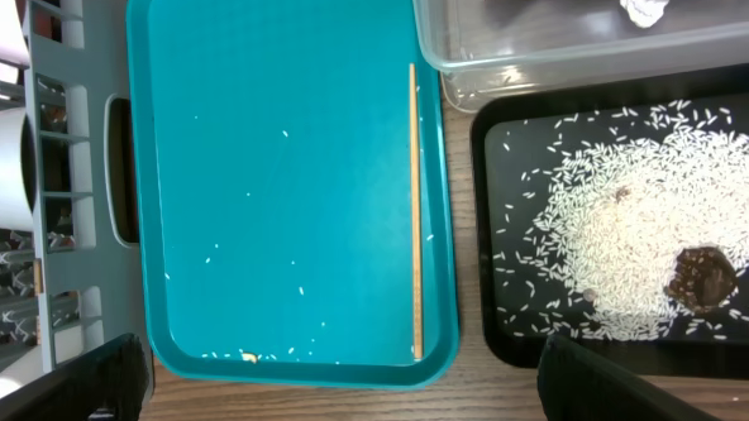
[request] How far the fingers are from the black tray at pixel (702, 358)?
[reply] roughly 0.303 m
[request] You're trying to reach the teal tray at pixel (270, 61). Move left or right?
[reply] left
[request] In image space from the wrist cam, does the gripper go up or down toward the teal tray at pixel (270, 61)?
[reply] up
